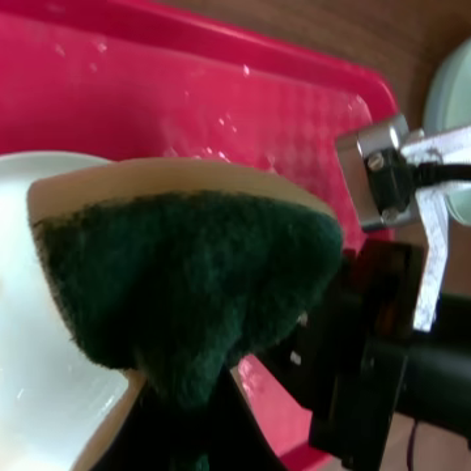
Question: To grasp the sponge near (x=189, y=268), what opening width is needed?
Answer: 0.034 m.

Question: What is the depth value of the sponge near (x=189, y=268)?
Answer: 0.073 m.

Question: Tell me the actual length of the sponge near (x=189, y=268).
Answer: 0.054 m.

